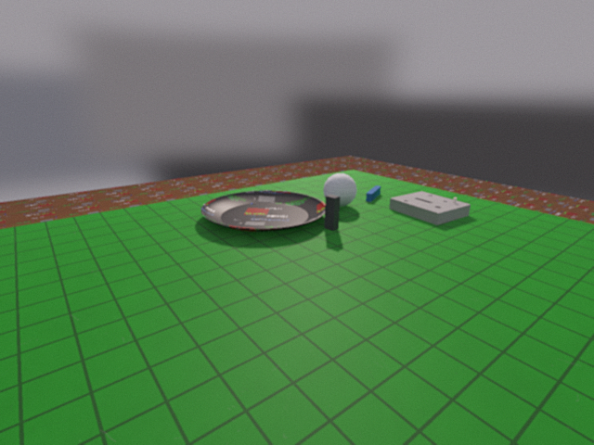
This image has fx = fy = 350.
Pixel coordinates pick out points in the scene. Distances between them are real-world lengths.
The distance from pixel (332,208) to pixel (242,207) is 20.6 centimeters.
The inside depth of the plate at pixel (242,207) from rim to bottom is 1.7 centimeters.
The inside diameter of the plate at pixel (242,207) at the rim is 22.3 centimeters.
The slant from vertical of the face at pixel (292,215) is 90°.
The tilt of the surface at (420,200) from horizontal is 0°.
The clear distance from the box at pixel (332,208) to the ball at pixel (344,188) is 8.8 centimeters.
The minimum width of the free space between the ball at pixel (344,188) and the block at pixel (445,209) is 6.7 centimeters.
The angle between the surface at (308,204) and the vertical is 64°.
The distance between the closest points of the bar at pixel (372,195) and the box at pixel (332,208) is 18.0 centimeters.
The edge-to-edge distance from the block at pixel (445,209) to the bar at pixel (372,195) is 5.3 centimeters.
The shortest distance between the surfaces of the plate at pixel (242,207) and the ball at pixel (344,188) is 1.7 centimeters.
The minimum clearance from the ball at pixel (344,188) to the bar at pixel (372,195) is 4.0 centimeters.
